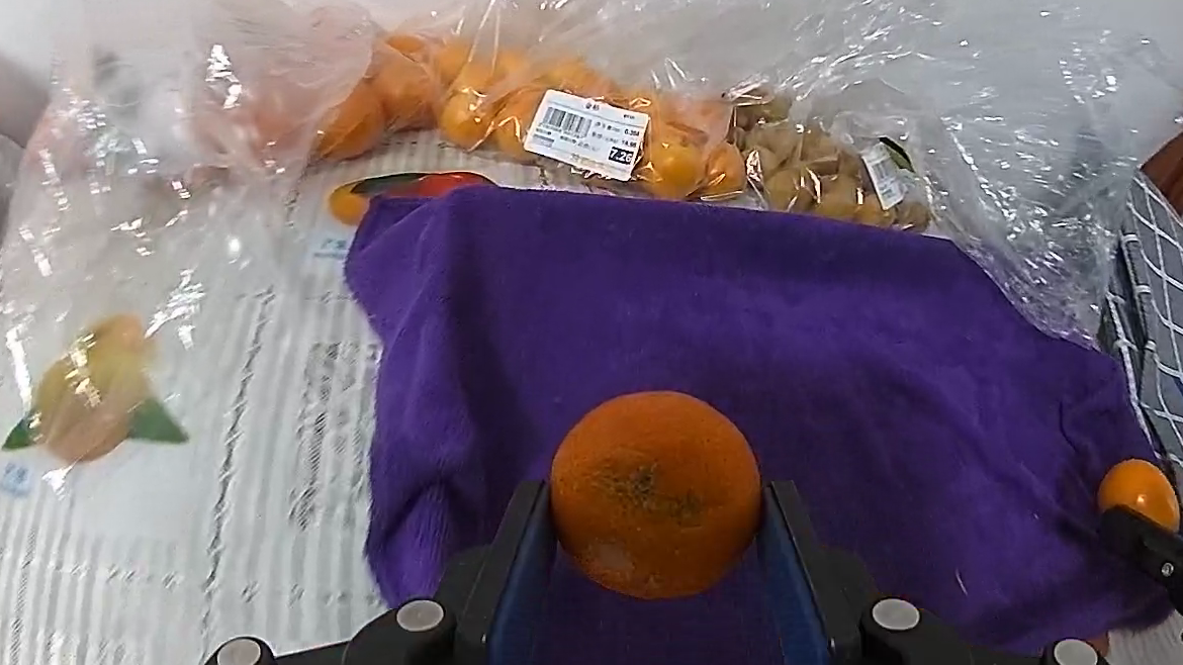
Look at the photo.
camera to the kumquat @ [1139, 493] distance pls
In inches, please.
The range from the camera to the kumquat @ [1139, 493] is 7.1 inches.
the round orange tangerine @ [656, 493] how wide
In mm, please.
The true width of the round orange tangerine @ [656, 493] is 38 millimeters.
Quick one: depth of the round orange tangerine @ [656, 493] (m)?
The depth of the round orange tangerine @ [656, 493] is 0.104 meters.
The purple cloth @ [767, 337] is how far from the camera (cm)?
The purple cloth @ [767, 337] has a depth from the camera of 26.7 centimeters.
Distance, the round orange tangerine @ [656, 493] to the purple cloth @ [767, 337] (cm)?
From the round orange tangerine @ [656, 493] to the purple cloth @ [767, 337] it is 17.2 centimeters.
